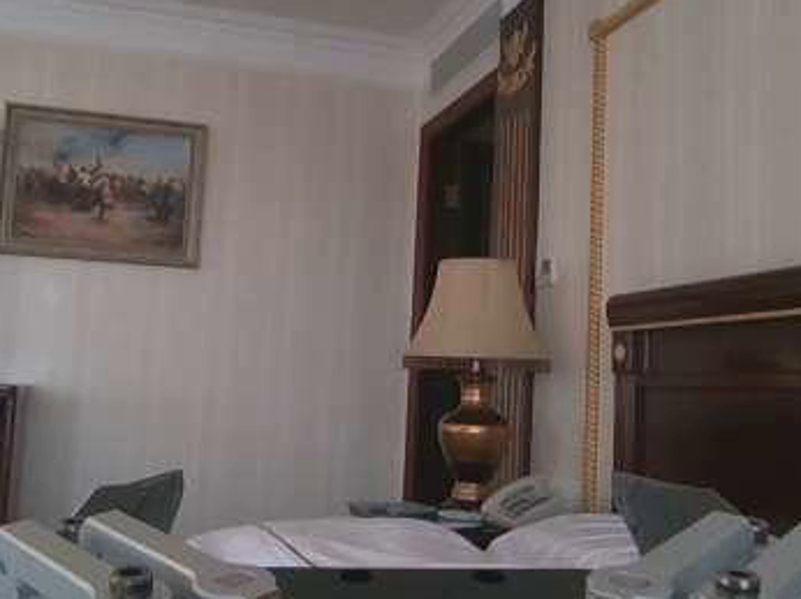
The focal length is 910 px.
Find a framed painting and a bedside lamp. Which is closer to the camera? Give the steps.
Framed painting: pixel (98, 183), depth ≈ 364.9 cm
Bedside lamp: pixel (478, 322), depth ≈ 256.0 cm
Comparison: 256.0 < 364.9
Closer: bedside lamp
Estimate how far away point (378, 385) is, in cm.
389.4
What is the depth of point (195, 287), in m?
3.726
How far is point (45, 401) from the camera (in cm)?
352.8
